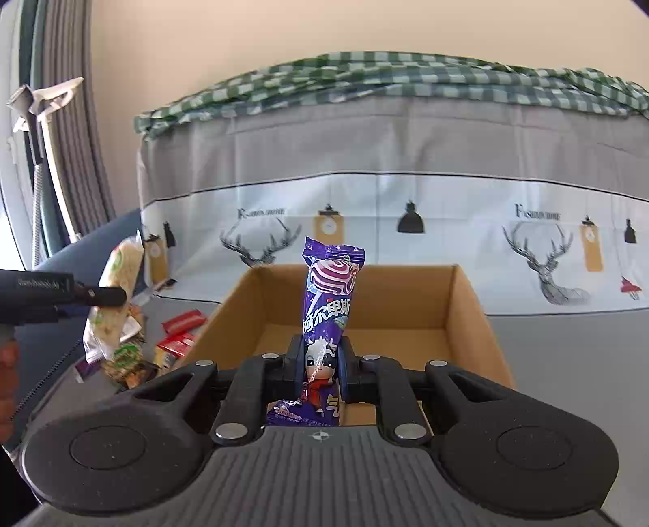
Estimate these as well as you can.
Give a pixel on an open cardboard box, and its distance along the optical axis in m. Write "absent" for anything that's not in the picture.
(466, 300), 0.318 m
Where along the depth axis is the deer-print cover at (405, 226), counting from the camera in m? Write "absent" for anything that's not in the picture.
0.588
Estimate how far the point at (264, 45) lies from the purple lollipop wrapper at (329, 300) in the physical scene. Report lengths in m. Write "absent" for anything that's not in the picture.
0.832
